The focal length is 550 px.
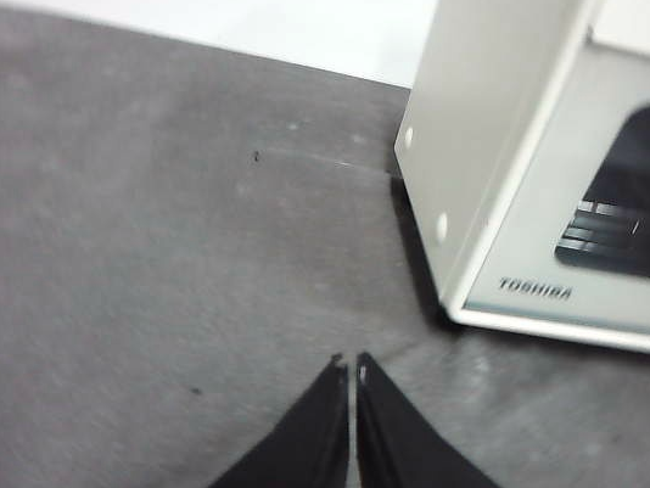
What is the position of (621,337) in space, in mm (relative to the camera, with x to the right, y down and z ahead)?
(165, 52, 303)

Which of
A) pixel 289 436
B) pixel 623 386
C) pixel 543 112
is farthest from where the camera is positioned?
pixel 623 386

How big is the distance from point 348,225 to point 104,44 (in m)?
0.375

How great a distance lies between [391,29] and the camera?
2.159 ft

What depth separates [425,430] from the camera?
86mm

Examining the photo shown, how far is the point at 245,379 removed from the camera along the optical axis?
0.872 feet

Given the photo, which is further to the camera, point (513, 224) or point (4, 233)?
point (4, 233)

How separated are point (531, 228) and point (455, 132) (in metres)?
0.079

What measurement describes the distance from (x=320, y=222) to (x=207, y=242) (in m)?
0.086

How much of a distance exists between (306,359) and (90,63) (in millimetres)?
410

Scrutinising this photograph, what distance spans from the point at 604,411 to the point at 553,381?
0.029 metres

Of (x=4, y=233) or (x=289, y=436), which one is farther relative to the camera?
(x=4, y=233)

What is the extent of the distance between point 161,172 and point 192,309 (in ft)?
0.480

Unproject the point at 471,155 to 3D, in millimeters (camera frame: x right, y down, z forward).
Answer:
(76, -46, 283)

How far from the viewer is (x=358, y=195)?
439 millimetres

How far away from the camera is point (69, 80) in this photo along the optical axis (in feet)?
1.642

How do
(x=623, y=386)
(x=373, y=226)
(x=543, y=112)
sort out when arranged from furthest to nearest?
(x=373, y=226)
(x=623, y=386)
(x=543, y=112)

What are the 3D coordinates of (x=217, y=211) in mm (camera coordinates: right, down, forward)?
(-73, -22, 377)

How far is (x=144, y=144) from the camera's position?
434 millimetres

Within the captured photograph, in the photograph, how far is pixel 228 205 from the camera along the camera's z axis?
387mm

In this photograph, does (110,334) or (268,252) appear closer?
(110,334)

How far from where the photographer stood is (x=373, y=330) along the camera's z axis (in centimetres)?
31.1

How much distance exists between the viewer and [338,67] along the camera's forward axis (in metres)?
0.684
